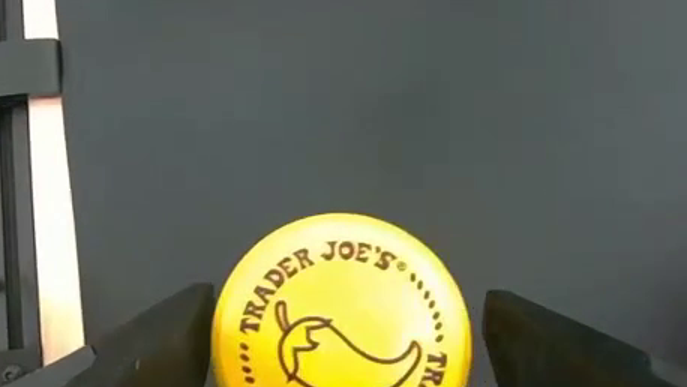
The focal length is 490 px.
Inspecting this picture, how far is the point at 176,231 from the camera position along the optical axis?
0.193m

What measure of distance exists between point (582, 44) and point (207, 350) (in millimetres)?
206

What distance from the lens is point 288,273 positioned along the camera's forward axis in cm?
8.7

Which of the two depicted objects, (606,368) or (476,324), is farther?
(476,324)

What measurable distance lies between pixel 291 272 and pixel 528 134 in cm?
15.6

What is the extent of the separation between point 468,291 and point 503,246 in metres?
0.023

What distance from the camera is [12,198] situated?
0.192 metres

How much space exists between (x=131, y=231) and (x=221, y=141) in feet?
0.172

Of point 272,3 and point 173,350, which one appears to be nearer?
point 173,350

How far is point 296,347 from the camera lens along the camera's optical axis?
0.083 metres

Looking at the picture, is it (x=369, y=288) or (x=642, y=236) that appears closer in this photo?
(x=369, y=288)

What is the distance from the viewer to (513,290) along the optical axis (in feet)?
0.648

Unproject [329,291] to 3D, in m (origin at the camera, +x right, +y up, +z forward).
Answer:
(-0.003, -0.018, 0.087)

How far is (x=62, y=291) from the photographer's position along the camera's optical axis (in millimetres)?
184

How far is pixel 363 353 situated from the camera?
84 mm

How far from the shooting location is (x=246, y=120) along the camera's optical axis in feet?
0.672

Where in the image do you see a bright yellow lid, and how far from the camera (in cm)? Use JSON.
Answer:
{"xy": [344, 347], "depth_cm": 8.4}

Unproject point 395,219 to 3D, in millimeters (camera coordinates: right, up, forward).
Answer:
(21, -11, 200)
